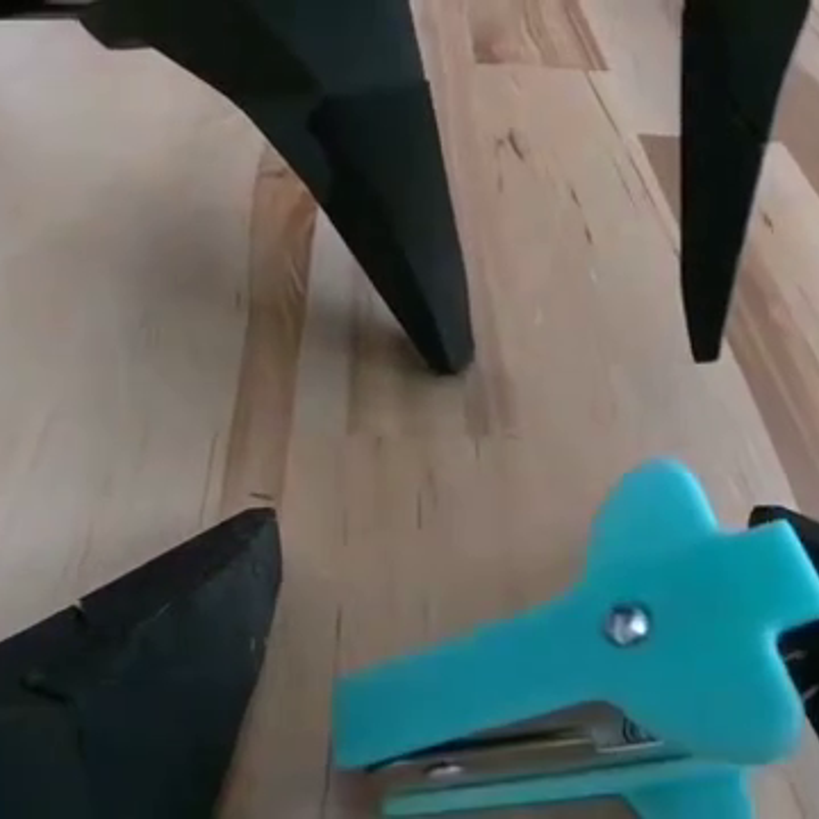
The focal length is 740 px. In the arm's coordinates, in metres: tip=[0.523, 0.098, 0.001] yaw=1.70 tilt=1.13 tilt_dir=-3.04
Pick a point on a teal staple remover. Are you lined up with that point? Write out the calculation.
Teal staple remover: at (590, 660)
Where the gripper would land if it went straight down: (522, 566)
Offset right in the image ≈ 0.002 m
Offset up in the image ≈ -0.030 m
Image right, in the arm's axes = (cos(yaw), sin(yaw)) = (cos(1.70), sin(1.70)) = (-0.129, 0.992)
Image up, in the arm's axes = (-sin(yaw), cos(yaw)) = (-0.992, -0.129)
Move = offset right × image right + offset up × image up = 0.002 × (-0.129, 0.992) + (-0.030) × (-0.992, -0.129) = (0.030, 0.006) m
Goal = tip + move = (0.523, 0.098) + (0.030, 0.006) = (0.553, 0.104) m
Distance to move = √(0.030² + 0.006²) = 0.031 m
Lined up (within 0.02 m)? 0.031 ≥ 0.02, so no
